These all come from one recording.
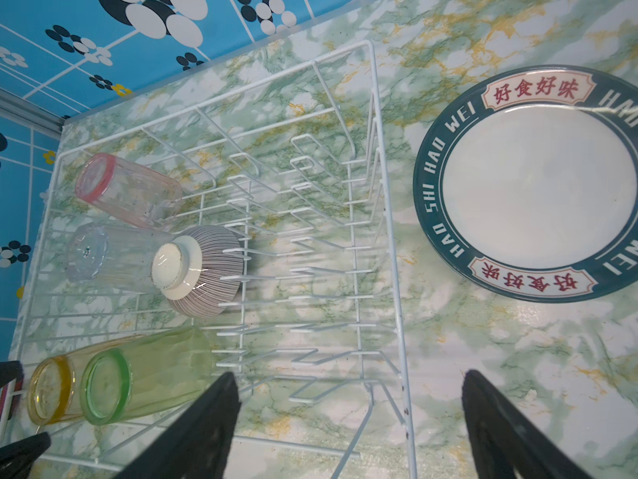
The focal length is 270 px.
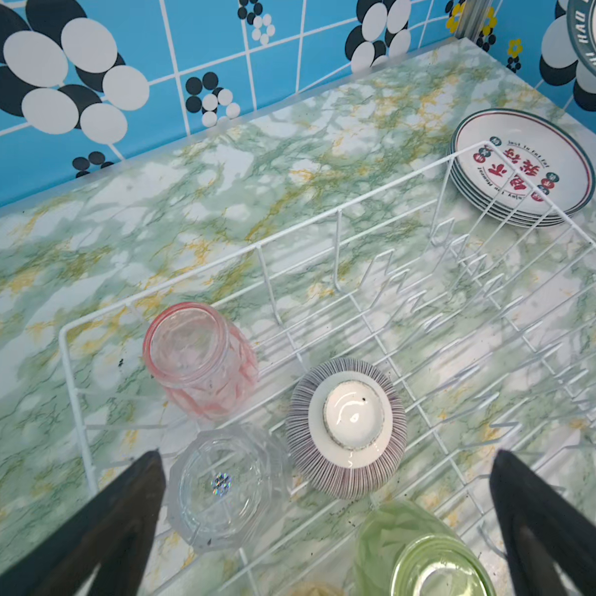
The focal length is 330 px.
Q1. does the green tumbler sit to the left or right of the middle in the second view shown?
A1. right

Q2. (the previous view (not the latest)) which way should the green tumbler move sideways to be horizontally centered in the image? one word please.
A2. right

